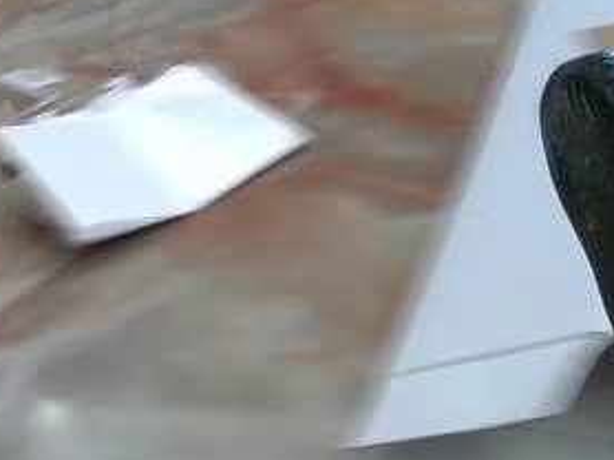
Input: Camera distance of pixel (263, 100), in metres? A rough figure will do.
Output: Approx. 0.39 m.
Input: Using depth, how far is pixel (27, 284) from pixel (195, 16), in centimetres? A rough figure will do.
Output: Approx. 26 cm.
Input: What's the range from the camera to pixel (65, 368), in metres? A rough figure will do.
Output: Approx. 0.26 m.
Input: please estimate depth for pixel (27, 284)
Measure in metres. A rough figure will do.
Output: Approx. 0.31 m.
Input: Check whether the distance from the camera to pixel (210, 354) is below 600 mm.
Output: Yes.
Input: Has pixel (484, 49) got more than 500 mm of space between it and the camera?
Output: No.
